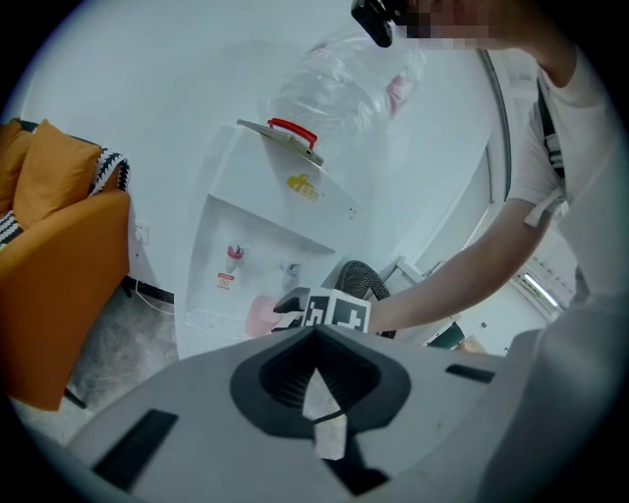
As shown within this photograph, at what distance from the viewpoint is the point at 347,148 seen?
1.574 feet

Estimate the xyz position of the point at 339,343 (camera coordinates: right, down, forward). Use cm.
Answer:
(1.4, 5.1, 7.4)

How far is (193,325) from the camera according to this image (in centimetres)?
29.2

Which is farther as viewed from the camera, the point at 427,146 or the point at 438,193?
the point at 438,193

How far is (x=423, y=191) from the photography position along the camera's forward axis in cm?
68.6

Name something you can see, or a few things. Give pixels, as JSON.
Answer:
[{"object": "clear water bottle", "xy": [344, 84]}]

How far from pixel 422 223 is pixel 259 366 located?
1.073 m

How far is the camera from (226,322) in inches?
13.04

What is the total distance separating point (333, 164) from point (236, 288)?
1.678ft

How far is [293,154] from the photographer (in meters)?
0.180

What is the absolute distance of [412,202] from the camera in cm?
70.4

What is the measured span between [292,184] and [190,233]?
0.176 m

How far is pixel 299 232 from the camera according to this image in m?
0.249

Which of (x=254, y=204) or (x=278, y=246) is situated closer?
(x=254, y=204)

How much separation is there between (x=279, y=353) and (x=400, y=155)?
79.8 cm

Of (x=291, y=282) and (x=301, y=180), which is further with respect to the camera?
(x=291, y=282)

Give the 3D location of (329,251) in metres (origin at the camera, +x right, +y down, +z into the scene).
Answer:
(0.033, -0.001, 0.300)

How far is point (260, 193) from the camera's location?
19.5 cm
